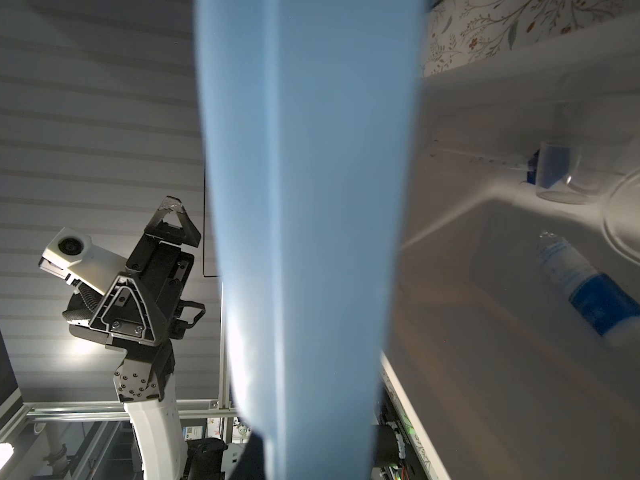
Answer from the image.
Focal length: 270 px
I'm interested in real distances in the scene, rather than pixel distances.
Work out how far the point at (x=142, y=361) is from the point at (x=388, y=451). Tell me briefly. Roughly 0.454m.
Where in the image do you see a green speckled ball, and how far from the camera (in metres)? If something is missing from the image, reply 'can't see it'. can't see it
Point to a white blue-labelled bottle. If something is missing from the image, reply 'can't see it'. (x=591, y=286)
